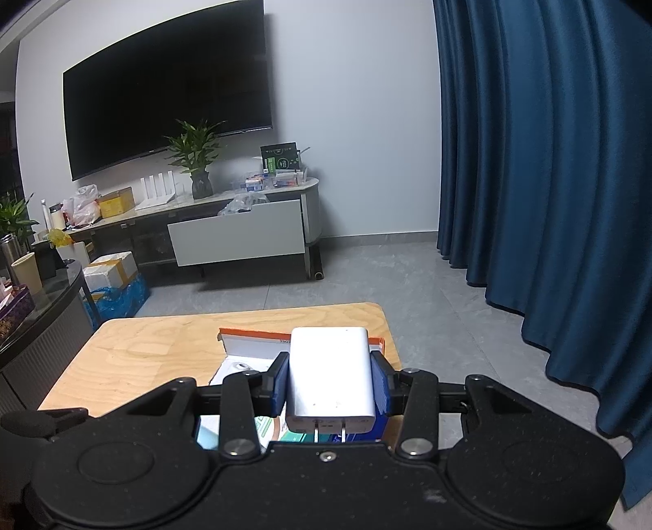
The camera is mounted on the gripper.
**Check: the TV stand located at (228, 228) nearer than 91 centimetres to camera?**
no

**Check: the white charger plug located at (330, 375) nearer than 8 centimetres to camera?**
no

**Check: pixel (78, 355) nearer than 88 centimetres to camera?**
yes

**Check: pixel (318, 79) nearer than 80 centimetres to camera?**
no

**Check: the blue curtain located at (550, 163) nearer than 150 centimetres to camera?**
yes

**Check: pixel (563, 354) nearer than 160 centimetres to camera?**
yes

